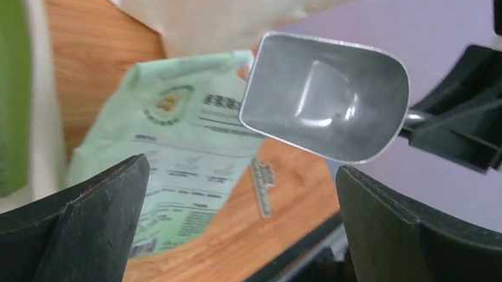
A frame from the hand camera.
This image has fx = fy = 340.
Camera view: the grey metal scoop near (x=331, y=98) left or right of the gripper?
Right.
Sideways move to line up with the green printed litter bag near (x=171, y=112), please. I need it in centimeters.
6.4 centimeters to the left.
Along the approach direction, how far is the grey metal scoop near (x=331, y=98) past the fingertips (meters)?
Roughly 0.096 meters.
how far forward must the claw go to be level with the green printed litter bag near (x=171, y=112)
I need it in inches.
Roughly 4.4 inches.
